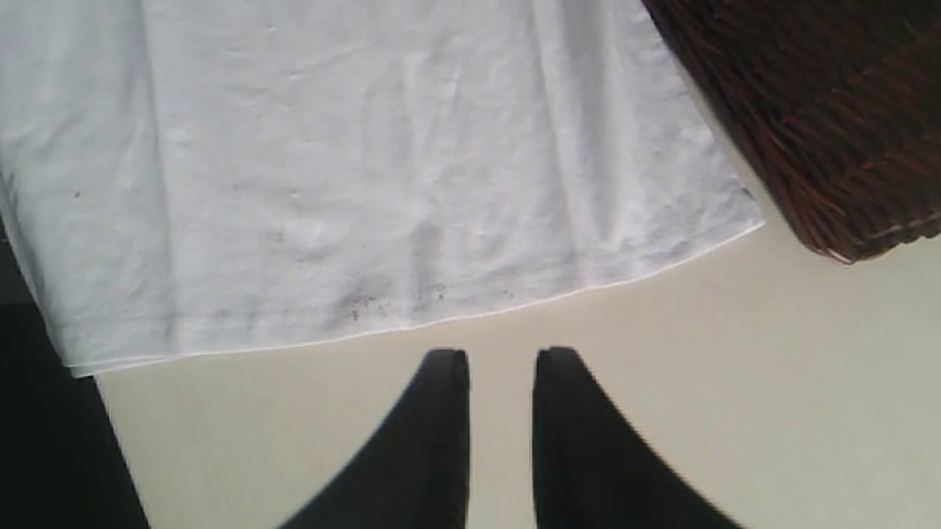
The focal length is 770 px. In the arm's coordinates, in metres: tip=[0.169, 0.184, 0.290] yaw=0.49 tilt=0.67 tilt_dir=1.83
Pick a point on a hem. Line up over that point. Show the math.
Hem: pixel (468, 312)
Where the gripper would land: (386, 416)
Gap right in the image: about 0.042 m
Gap up in the image: about 0.056 m
Image right, in the arm's axes = (cos(yaw), sin(yaw)) = (cos(0.49), sin(0.49)) = (0.882, 0.471)
Image up, in the arm's axes = (-sin(yaw), cos(yaw)) = (-0.471, 0.882)
Move = gap right * image right + gap up * image up = 0.042 * (0.882, 0.471) + 0.056 * (-0.471, 0.882) = (0.011, 0.069) m
Goal = tip + move = (0.169, 0.184) + (0.011, 0.069) = (0.180, 0.253) m
Distance to move = sqrt(0.011^2 + 0.069^2) = 0.070 m
Lined up before the move (within 0.02 m)? 0.070 >= 0.02, so no
